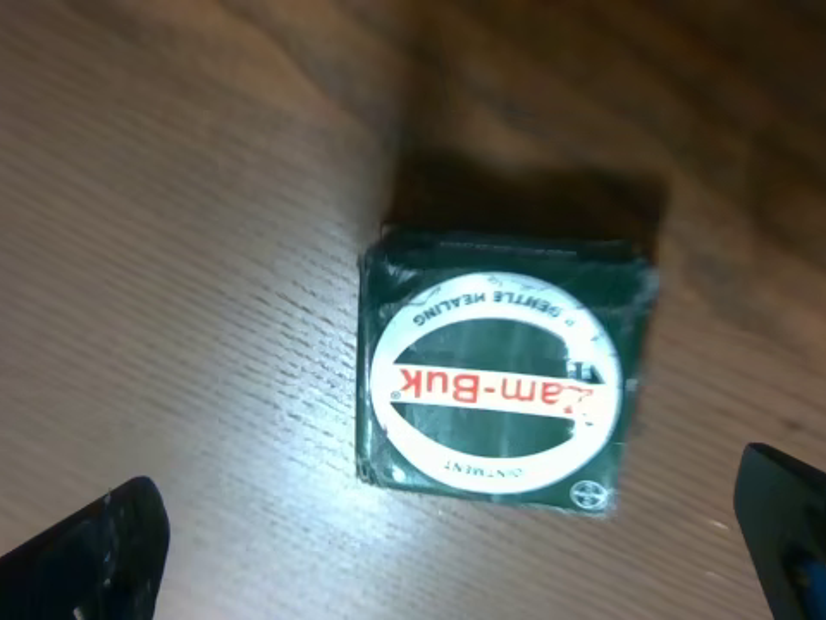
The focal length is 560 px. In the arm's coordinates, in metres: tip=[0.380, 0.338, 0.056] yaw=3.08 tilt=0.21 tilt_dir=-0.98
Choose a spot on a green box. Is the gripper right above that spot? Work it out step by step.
Green box: pixel (501, 317)
Where the gripper would land: (454, 416)
Error right in the picture ≈ 0.010 m
Error up in the picture ≈ 0.025 m
Picture right, in the arm's axes = (cos(yaw), sin(yaw)) = (cos(3.08), sin(3.08)) = (-0.998, 0.062)
Picture up, in the arm's axes = (-sin(yaw), cos(yaw)) = (-0.062, -0.998)
Move = error right × picture right + error up × picture up = 0.010 × (-0.998, 0.062) + 0.025 × (-0.062, -0.998) = (-0.012, -0.024) m
Target = tip + move = (0.380, 0.338) + (-0.012, -0.024) = (0.368, 0.314) m
Length of the move = √((-0.012)² + (-0.024)²) = 0.027 m
Lined up (within 0.02 m)? 0.027 ≥ 0.02, so no
